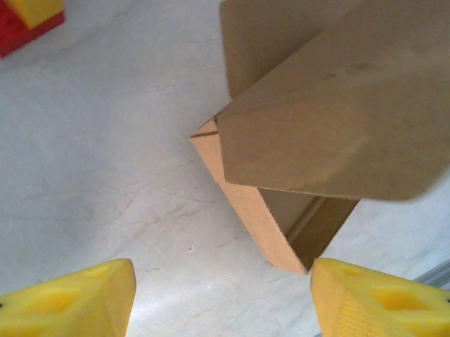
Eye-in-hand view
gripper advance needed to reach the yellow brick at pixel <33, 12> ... 17 centimetres
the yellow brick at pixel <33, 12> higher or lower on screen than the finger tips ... higher
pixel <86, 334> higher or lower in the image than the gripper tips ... lower
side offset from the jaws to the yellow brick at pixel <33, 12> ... 14 centimetres left
